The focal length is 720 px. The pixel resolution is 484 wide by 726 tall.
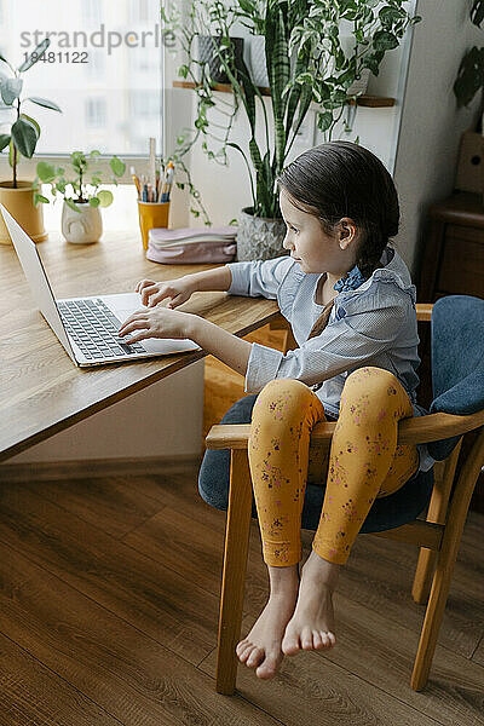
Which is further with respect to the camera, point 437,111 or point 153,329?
point 437,111

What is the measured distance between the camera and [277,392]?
48.1 inches

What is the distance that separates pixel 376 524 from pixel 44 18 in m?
1.52

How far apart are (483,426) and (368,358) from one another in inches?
10.5

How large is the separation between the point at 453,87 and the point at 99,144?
3.30ft

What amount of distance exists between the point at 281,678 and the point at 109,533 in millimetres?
659

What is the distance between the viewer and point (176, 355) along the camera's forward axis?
53.9 inches

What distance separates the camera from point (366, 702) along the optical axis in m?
1.56

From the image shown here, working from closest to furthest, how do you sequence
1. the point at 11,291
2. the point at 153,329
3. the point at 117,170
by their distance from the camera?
the point at 153,329, the point at 11,291, the point at 117,170

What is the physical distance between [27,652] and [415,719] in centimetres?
87

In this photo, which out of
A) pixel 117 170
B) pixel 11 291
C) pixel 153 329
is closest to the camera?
pixel 153 329

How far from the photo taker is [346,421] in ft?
3.94

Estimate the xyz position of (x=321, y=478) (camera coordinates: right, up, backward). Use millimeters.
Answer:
(148, -216, -1345)

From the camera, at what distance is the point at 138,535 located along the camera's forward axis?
2.02m

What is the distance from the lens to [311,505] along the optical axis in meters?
1.34

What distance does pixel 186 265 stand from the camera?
5.94 ft

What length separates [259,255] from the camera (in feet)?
5.79

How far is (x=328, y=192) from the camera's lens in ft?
4.33

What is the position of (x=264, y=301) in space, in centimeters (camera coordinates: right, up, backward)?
(5, 14, -164)

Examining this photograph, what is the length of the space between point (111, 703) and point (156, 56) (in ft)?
5.43

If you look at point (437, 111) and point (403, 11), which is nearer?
point (403, 11)

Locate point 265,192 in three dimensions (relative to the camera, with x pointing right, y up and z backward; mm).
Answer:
(58, 415, -1757)

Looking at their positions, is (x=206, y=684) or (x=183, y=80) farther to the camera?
(x=183, y=80)
